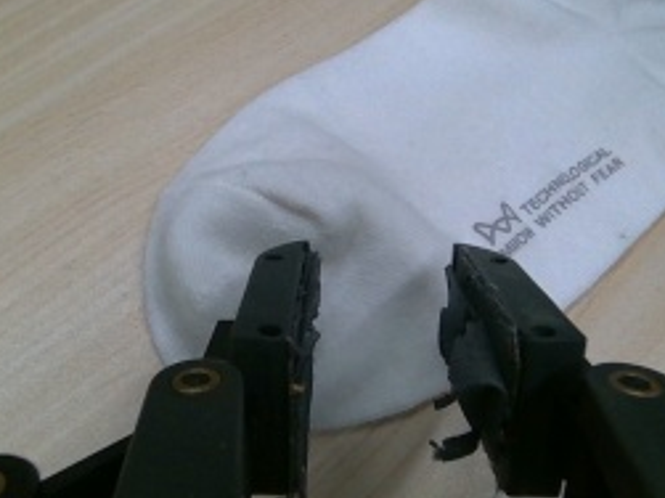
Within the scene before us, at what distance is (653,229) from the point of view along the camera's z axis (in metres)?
0.138

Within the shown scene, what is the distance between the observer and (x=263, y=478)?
0.069 metres

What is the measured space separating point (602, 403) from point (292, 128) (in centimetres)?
9.2

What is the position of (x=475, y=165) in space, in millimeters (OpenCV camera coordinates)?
(33, -19, 133)

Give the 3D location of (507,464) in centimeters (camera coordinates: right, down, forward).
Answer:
(2.2, 2.7, 7.2)

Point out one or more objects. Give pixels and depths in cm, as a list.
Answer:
- white sock (459, 133): 14.1 cm

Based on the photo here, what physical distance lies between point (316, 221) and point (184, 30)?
76 millimetres

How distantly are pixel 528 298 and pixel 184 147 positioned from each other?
0.294 feet

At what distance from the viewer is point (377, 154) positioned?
130mm

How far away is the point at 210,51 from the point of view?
0.488 ft

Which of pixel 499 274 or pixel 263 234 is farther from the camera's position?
pixel 263 234

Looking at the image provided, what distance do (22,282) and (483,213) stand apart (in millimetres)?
97

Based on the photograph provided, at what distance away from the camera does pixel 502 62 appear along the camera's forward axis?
155mm

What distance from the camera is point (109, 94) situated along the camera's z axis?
0.458ft

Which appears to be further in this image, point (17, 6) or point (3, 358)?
point (17, 6)

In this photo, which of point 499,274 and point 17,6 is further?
point 17,6

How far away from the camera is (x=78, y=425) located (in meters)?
0.105

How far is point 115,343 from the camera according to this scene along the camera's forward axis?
0.112 m
